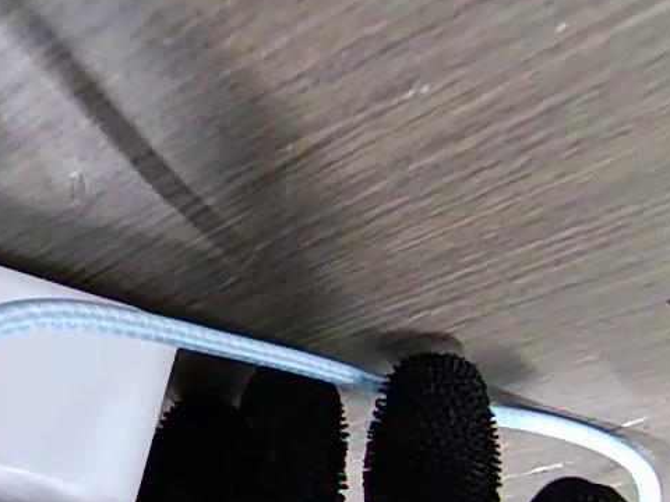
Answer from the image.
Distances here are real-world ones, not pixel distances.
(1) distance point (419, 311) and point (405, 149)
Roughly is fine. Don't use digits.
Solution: three centimetres
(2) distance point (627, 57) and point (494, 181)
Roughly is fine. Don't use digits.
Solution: two centimetres
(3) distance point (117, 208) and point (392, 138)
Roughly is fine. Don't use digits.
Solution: four centimetres
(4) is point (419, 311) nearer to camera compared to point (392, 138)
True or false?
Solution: false
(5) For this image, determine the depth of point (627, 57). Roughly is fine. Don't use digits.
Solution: eight centimetres
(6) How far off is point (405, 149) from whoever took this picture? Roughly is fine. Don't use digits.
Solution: nine centimetres
